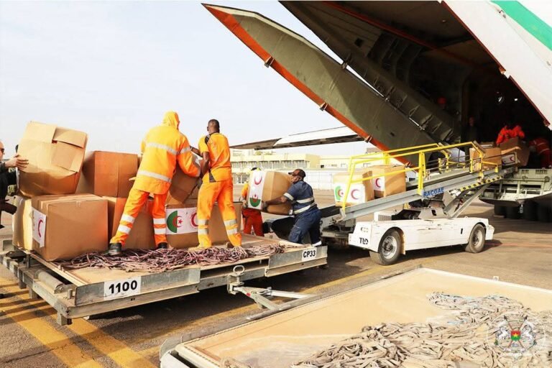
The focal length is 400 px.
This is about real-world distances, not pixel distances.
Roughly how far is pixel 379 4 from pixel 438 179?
13.7 feet

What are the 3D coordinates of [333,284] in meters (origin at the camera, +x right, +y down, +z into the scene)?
(0.83, 1.46, 5.76)

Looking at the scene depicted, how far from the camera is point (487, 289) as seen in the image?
372cm

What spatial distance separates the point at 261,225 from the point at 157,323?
11.2 feet

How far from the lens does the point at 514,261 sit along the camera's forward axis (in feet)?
25.4

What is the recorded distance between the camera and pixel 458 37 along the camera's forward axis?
10352mm

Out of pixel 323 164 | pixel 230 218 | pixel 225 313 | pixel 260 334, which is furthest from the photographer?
pixel 323 164

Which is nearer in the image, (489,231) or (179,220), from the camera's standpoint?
(179,220)

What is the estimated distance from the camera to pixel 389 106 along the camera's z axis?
1025 centimetres

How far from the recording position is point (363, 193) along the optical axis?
7.57m

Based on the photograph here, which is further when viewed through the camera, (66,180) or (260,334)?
(66,180)

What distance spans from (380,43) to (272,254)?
761 cm

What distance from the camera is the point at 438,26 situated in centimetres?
995

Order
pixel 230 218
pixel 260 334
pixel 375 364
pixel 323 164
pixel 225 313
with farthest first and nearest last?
pixel 323 164, pixel 230 218, pixel 225 313, pixel 260 334, pixel 375 364

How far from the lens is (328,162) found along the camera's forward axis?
65125 mm

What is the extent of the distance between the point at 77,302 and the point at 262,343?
180 centimetres

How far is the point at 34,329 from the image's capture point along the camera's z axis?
382cm

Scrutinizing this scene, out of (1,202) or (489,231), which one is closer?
(1,202)

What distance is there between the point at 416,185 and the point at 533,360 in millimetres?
6894

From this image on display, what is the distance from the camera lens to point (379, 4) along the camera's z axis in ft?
29.8

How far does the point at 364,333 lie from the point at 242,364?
2.77 feet

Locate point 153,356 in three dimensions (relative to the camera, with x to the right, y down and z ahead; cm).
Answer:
(-104, 146, 338)

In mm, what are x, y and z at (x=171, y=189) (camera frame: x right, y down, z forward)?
(-1366, 70, 5191)
